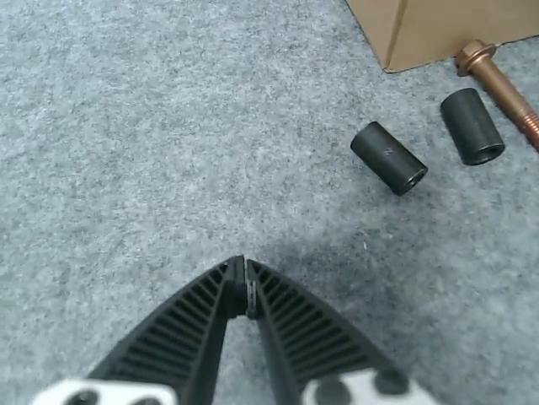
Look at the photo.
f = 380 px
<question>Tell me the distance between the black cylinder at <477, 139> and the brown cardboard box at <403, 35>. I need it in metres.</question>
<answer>0.062 m.</answer>
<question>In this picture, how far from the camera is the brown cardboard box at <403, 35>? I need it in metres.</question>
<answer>0.189 m.</answer>
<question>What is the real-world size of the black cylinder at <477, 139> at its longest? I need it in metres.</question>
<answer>0.037 m.</answer>
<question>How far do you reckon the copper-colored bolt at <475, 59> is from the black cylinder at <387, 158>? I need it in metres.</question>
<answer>0.080 m.</answer>
